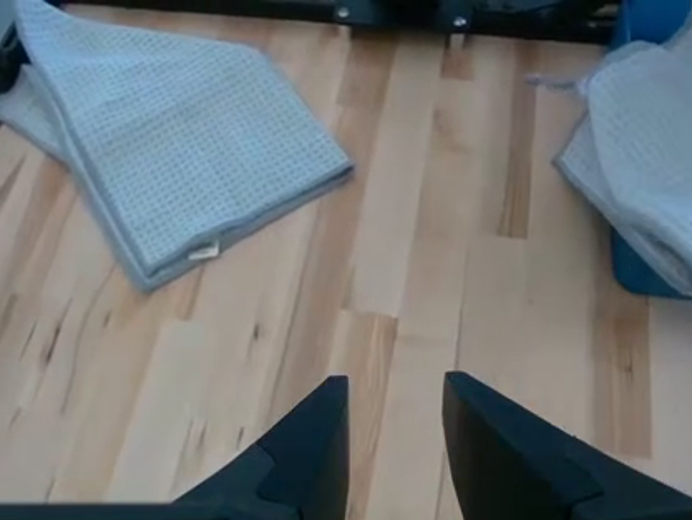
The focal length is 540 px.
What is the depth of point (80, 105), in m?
0.48
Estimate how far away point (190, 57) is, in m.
0.50
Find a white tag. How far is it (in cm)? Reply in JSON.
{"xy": [208, 251], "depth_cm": 42.9}
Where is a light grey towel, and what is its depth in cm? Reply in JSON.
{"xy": [170, 115], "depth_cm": 48.1}
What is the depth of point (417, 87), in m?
0.49
